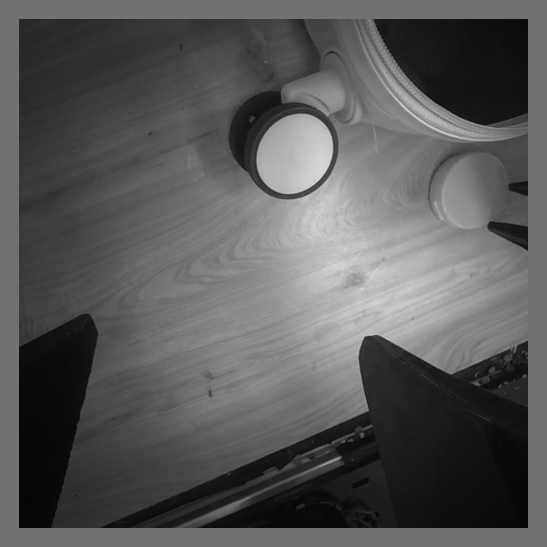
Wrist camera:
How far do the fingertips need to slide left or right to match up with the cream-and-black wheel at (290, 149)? My estimate is 1.3 in right.
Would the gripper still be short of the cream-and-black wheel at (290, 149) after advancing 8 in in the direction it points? no
